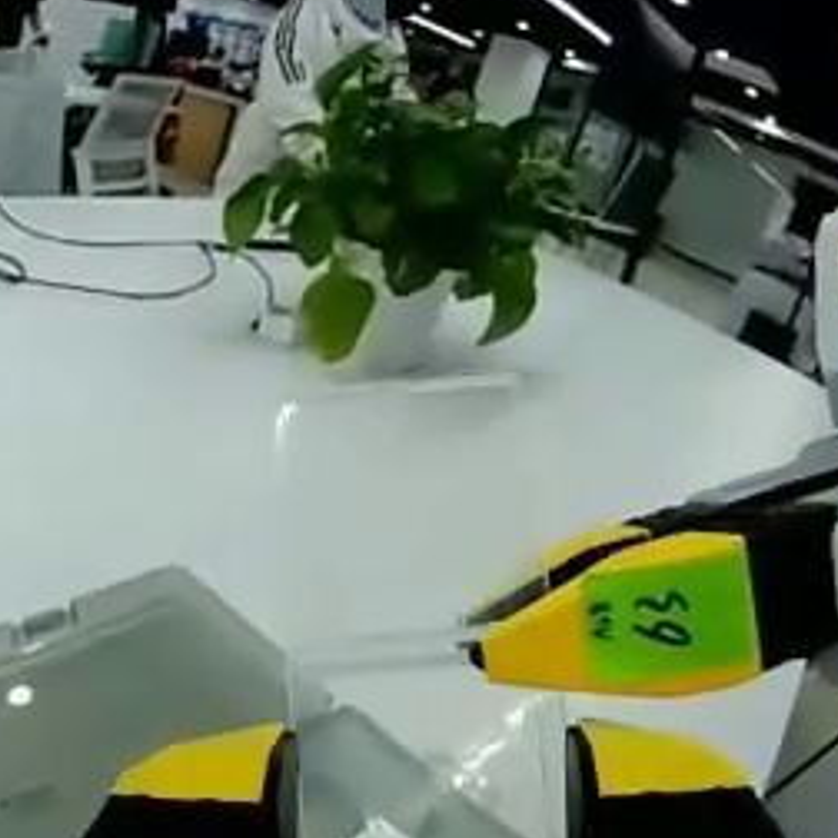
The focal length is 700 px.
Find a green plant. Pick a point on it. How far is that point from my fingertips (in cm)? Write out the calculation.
Where the fingertips would meet: pixel (443, 750), depth ≈ 11.6 cm
Green plant: pixel (443, 191), depth ≈ 58.8 cm
Ahead = object depth - fingertip depth = 58.8 - 11.6 = 47.2 cm
Right of the fingertips ≈ 1.4 cm
Down from the fingertips ≈ -26.0 cm
Total distance = √(ahead² + right² + down²) = √(47.2² + 1.4² + (-26.0)²) = 53.9 cm
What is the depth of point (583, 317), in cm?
123.5
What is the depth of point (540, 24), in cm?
485.9
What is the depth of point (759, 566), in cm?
10.7
